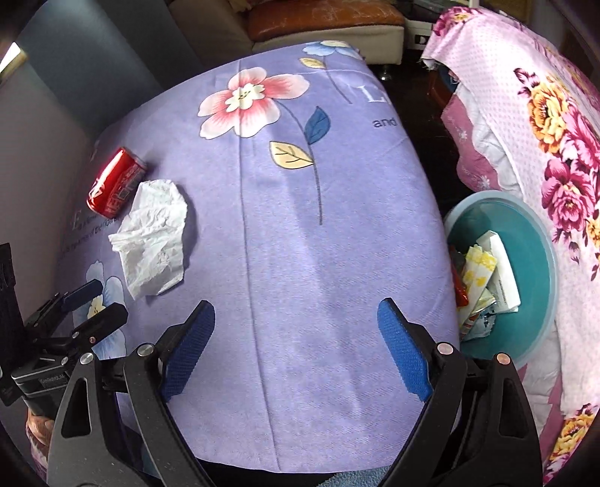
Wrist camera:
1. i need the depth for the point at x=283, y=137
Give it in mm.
234
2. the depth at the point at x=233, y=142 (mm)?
249
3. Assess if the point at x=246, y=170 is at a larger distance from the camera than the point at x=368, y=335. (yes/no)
Yes
